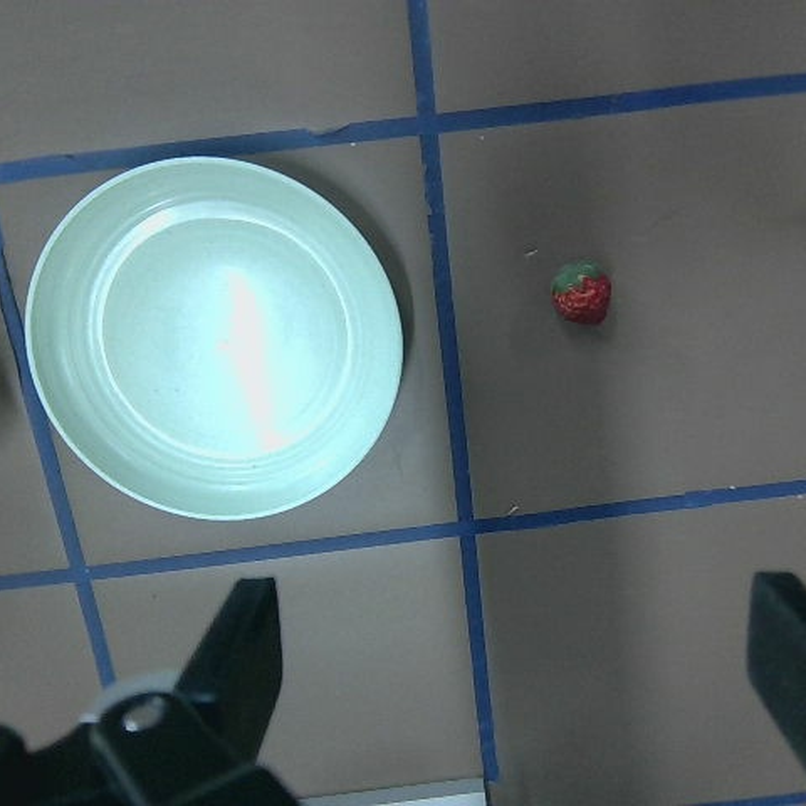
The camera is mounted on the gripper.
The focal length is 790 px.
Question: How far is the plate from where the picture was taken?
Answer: 0.435 m

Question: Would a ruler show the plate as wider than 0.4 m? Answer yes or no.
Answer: no

